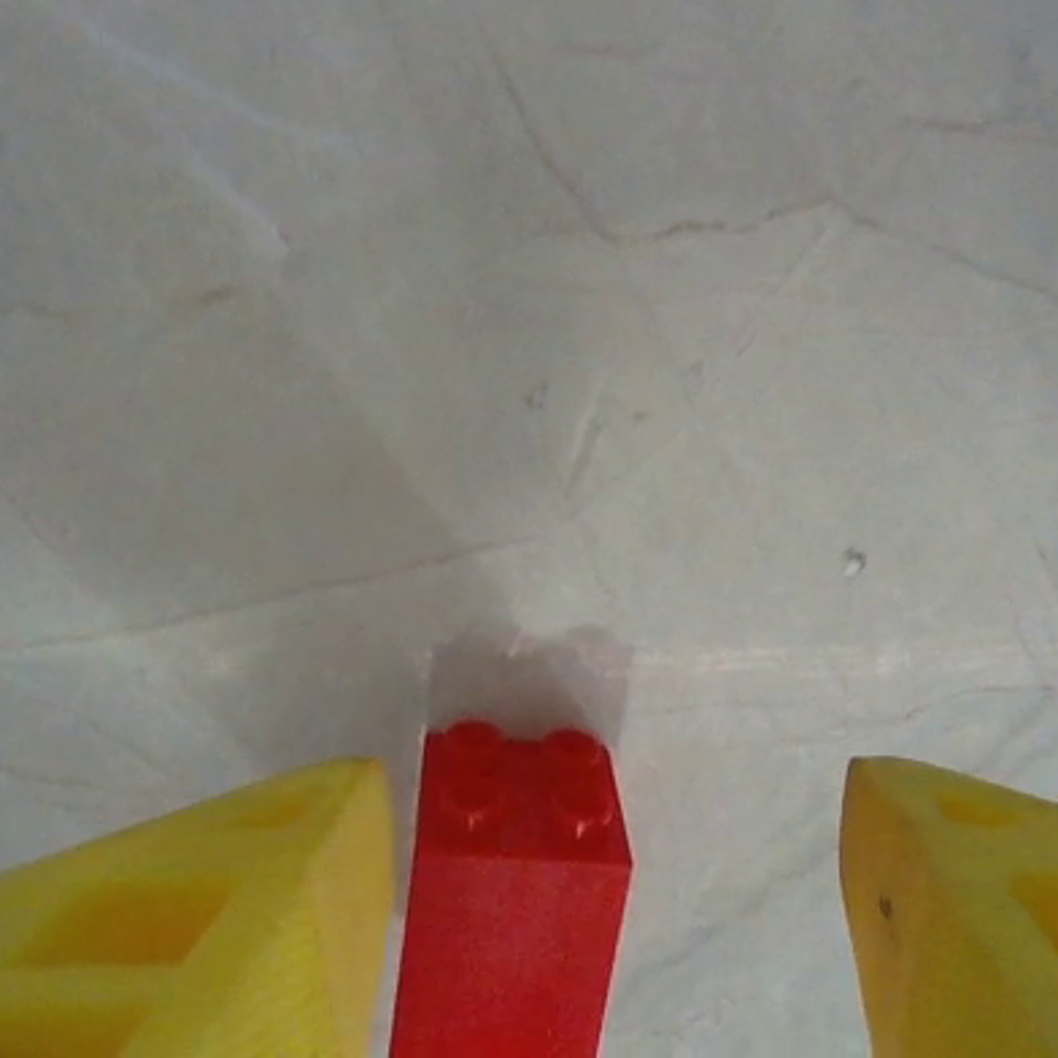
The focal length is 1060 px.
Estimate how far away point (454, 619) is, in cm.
17.4
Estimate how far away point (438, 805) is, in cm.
15.6
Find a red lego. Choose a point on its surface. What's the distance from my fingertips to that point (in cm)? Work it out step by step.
Where the fingertips would meet: at (616, 814), depth ≈ 9.3 cm
Red lego: at (519, 894), depth ≈ 15.1 cm
Forward = object depth - fingertip depth = 15.1 - 9.3 = 5.8 cm
Right of the fingertips ≈ -1.3 cm
Down from the fingertips ≈ 3.4 cm
Distance = sqrt(forward^2 + right^2 + down^2) = sqrt(5.8^2 + (-1.3)^2 + 3.4^2) = 6.8 cm
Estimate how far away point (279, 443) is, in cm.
16.3
